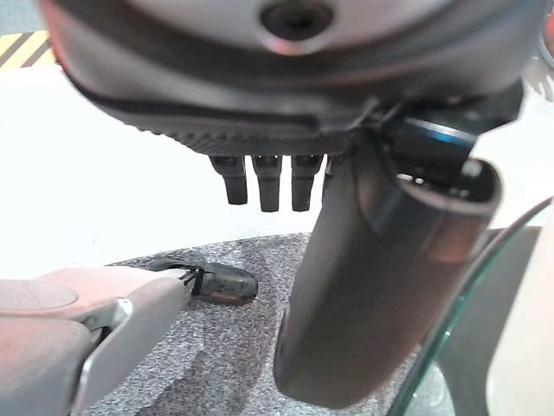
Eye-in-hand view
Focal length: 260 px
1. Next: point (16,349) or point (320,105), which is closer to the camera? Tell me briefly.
Should be point (320,105).
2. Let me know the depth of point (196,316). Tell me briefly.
Estimated at 48.0 cm.
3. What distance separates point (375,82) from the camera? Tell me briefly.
Approximately 4.8 cm.
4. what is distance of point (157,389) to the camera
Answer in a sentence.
Its depth is about 44.8 cm.
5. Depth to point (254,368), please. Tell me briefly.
48.3 cm from the camera.
